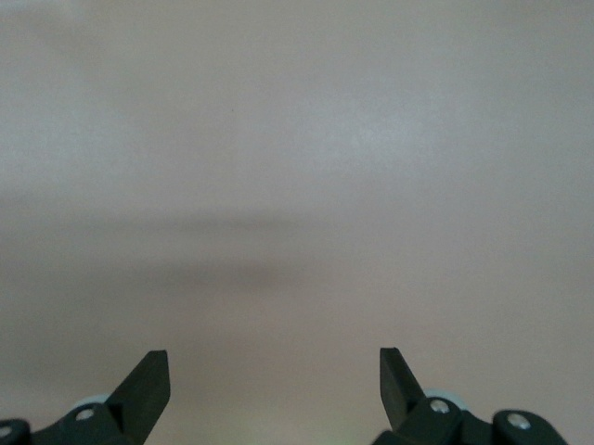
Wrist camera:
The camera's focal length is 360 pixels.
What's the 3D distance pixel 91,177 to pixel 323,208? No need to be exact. 408 millimetres.
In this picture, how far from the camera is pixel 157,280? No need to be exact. 646 millimetres.
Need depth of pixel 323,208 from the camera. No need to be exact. 617 millimetres.
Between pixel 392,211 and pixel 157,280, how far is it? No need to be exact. 434 millimetres.
